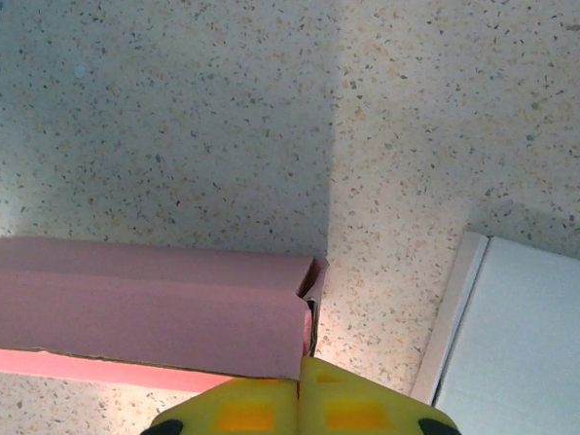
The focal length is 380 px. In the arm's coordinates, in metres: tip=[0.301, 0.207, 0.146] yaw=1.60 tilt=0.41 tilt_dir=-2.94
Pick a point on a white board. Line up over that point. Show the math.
White board: at (525, 341)
Where the gripper would land: (315, 283)
Gap right in the image ≈ 0.105 m
Gap up in the image ≈ -0.024 m
Image right, in the arm's axes = (cos(yaw), sin(yaw)) = (cos(1.60), sin(1.60)) = (-0.029, 1.000)
Image up, in the arm's axes = (-sin(yaw), cos(yaw)) = (-1.000, -0.029)
Move = gap right × image right + gap up × image up = 0.105 × (-0.029, 1.000) + (-0.024) × (-1.000, -0.029) = (0.021, 0.106) m
Target = tip + move = (0.301, 0.207) + (0.021, 0.106) = (0.322, 0.313) m
Distance to move = √(0.021² + 0.106²) = 0.108 m
Lined up before moving (within 0.02 m)? 0.108 ≥ 0.02, so no
